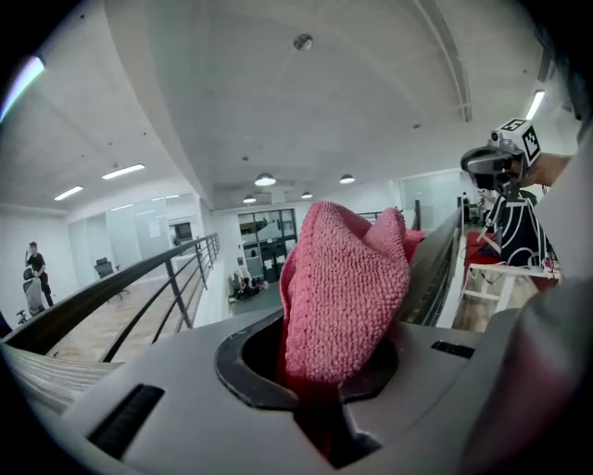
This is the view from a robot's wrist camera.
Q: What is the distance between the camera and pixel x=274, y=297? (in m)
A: 6.939 m
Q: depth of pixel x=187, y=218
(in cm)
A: 566.7 cm
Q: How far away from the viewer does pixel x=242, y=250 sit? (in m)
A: 7.441 m
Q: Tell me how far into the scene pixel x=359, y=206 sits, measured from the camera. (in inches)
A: 252.5 in
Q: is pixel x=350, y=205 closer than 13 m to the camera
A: Yes
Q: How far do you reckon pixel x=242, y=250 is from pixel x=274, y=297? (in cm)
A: 312.5 cm
